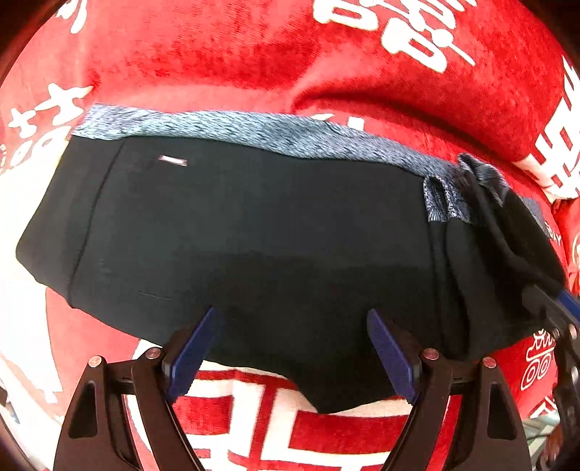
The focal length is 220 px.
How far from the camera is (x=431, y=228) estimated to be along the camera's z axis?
0.138m

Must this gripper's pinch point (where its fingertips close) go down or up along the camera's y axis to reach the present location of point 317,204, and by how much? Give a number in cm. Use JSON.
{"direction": "up", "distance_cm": 6.2}

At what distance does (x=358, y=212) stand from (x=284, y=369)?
107 mm

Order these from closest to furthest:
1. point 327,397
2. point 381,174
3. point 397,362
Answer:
point 397,362 → point 327,397 → point 381,174

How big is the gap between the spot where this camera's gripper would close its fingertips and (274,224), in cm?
5.1

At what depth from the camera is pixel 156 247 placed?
0.129 metres

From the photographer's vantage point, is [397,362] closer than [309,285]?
Yes

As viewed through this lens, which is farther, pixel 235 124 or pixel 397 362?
pixel 235 124

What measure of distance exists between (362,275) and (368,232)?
0.028 meters

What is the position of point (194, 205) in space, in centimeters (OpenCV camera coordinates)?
(-6.6, -2.8, 14.2)

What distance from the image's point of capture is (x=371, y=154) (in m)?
0.152

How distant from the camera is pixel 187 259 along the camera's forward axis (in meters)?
0.128

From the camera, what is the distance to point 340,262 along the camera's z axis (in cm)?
13.1

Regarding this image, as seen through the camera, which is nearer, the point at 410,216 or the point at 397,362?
the point at 397,362

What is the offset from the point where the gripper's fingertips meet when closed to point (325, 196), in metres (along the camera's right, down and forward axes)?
(0.023, -0.068, 0.015)

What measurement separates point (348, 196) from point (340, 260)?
4.5 centimetres

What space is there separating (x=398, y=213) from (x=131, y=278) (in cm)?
18.8

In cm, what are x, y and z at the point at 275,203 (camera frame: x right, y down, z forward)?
(-1.1, -2.9, 14.4)

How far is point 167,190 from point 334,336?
0.175 meters

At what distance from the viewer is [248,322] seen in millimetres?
120

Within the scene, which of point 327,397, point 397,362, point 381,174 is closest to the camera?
point 397,362

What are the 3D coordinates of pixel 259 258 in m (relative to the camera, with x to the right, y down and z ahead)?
(-0.019, 0.007, 0.132)

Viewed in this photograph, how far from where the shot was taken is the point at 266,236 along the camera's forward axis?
136 mm

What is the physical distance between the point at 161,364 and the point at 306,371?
0.262 ft

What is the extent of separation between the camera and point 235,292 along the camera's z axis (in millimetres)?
125

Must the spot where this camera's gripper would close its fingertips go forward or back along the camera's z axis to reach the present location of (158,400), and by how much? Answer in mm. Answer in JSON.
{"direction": "back", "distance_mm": 86}

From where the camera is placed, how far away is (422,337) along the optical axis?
0.115m
